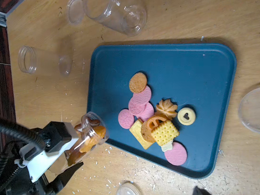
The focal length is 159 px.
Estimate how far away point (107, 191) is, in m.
0.42
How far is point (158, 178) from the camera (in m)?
0.34
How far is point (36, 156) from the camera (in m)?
0.22
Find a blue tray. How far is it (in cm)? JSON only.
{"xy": [193, 70], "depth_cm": 28.3}
